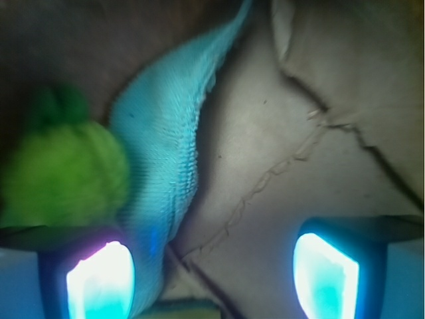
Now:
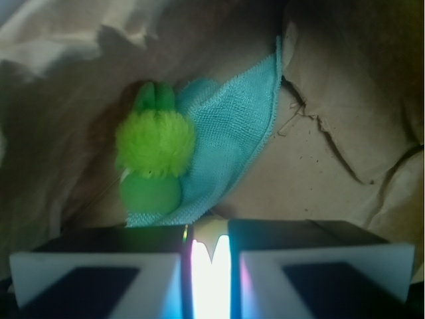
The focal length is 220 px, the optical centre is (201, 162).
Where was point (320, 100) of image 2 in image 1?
[353, 100]
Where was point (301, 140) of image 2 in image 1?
[333, 165]
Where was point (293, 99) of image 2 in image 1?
[311, 105]
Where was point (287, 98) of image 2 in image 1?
[301, 104]
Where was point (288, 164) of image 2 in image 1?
[317, 203]
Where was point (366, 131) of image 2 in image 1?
out of view
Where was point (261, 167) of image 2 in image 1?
[273, 210]
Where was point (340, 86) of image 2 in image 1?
[382, 78]
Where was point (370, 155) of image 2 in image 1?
out of view
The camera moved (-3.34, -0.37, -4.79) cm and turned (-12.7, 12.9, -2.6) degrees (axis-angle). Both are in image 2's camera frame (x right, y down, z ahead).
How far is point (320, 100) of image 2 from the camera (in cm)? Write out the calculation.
Same point in image 1: (353, 100)
Lens distortion: too large to triangulate
Depth by eye ≈ 14.8 cm
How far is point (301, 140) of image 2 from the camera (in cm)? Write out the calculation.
Same point in image 1: (333, 165)
Lens distortion: small
With the camera's turn undone = (333, 165) rotated by (12.7, -12.9, 2.6) degrees = (275, 122)
Shift in x = 275 − 301 = -26 px
Pixels from centre = 275 − 201 = 74 px
Depth = (focal length × move right − pixels from centre × move ahead) / shift = (220 × (-3.34) − 74 × (-4.79)) / (-26) = (-734.8 − (-354.46)) / (-26) = -380.34 / (-26) = 14.6 cm
